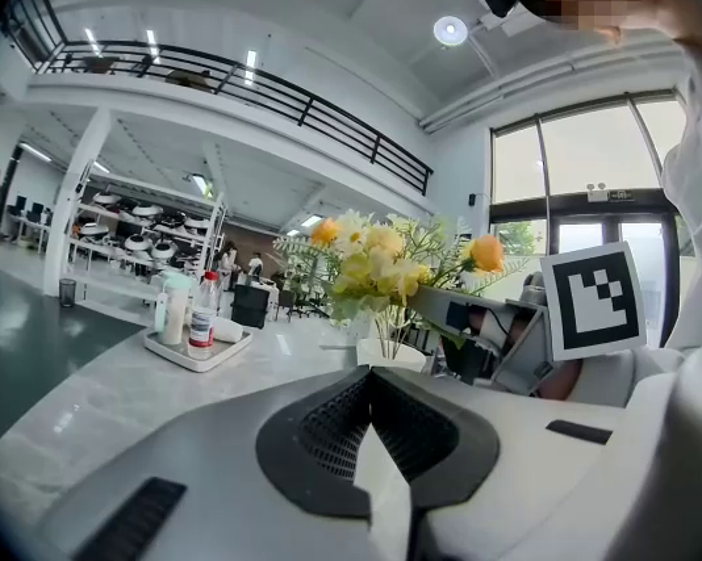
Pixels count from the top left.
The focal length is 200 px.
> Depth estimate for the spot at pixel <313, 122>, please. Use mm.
Roughly 3647 millimetres
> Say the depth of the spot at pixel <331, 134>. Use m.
Roughly 3.88 metres
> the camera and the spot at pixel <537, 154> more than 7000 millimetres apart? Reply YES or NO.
NO
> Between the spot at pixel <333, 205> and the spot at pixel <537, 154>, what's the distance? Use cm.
Roughly 573 centimetres
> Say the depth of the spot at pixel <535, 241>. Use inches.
Roughly 118 inches
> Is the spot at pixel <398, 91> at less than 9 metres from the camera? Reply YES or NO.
YES
